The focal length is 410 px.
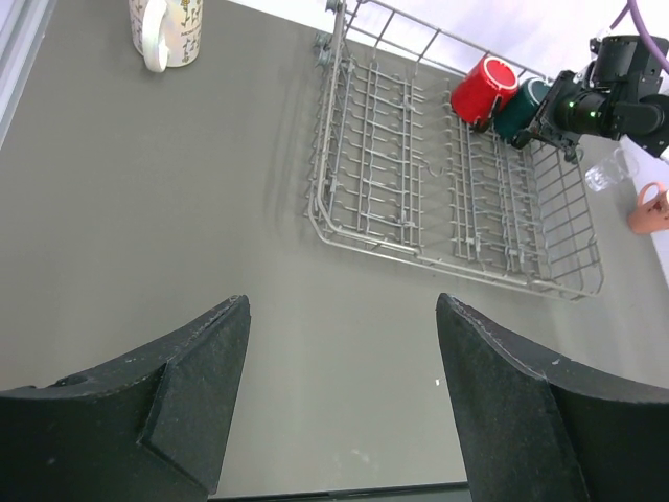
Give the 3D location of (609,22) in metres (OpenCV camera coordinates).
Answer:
(0.488, -0.414, 0.730)

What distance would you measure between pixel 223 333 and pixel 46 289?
40.8 cm

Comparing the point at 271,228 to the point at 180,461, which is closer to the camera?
the point at 180,461

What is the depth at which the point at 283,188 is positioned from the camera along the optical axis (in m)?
0.566

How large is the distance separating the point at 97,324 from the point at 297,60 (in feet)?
1.621

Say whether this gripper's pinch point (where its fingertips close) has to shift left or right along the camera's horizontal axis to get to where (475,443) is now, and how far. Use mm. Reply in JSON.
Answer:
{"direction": "right", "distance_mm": 35}

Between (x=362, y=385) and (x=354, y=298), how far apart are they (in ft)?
0.362

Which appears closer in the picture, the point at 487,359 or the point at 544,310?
the point at 487,359

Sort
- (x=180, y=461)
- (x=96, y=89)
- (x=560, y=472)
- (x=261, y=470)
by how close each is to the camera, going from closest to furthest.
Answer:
(x=560, y=472), (x=180, y=461), (x=261, y=470), (x=96, y=89)

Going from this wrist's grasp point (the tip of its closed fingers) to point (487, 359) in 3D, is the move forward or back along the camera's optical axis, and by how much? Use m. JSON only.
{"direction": "back", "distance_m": 0.053}

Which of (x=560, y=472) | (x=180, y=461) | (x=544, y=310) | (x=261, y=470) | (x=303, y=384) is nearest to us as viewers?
(x=560, y=472)

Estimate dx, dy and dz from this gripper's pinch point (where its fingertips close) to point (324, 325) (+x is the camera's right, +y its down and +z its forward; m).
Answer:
(-0.020, 0.074, 0.365)

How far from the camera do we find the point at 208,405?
10.6 cm

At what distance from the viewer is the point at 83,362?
1.340ft

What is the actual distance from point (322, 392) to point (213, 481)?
0.386 m

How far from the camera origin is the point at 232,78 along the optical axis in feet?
1.981

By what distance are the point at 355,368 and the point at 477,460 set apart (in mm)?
413

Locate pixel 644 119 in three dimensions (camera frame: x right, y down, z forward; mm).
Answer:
(360, -156, 477)

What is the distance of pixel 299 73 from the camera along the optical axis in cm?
65.5

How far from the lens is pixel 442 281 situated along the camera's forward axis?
1.982 feet

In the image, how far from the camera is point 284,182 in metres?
0.571

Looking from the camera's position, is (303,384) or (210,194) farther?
(210,194)

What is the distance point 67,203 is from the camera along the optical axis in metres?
0.458

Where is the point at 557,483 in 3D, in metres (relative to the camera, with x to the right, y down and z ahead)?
(0.037, 0.039, 0.068)

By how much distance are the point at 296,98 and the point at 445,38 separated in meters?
0.334

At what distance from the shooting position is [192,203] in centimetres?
51.1

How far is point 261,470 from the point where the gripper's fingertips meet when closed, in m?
0.362
